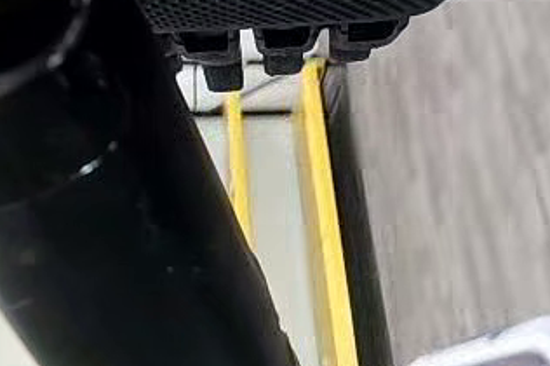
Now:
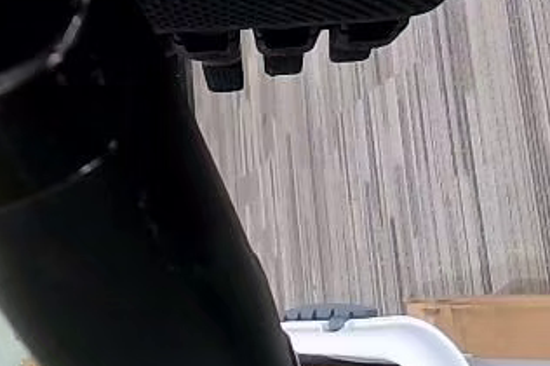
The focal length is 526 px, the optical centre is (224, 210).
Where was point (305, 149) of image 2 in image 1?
[478, 214]
